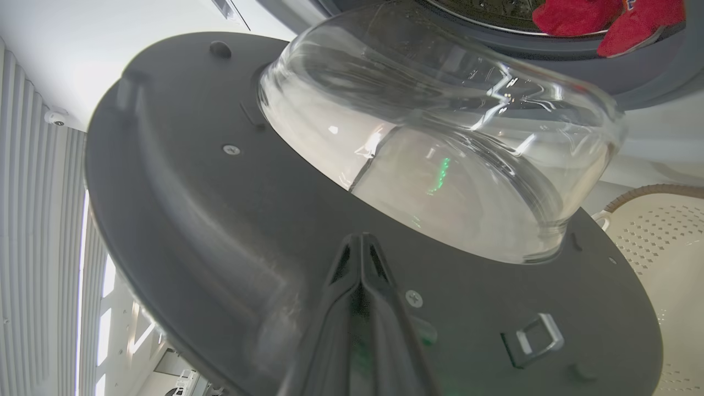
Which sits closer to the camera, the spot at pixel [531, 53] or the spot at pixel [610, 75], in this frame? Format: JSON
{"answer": "spot at pixel [610, 75]"}

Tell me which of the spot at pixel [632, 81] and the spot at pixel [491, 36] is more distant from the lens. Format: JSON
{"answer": "spot at pixel [491, 36]"}

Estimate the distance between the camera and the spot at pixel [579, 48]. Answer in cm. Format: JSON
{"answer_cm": 29.3}

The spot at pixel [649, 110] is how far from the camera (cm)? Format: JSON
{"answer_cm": 26.3}

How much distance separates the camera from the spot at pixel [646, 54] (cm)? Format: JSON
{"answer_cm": 25.0}

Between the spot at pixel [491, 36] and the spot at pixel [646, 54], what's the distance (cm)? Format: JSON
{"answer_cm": 15.2}

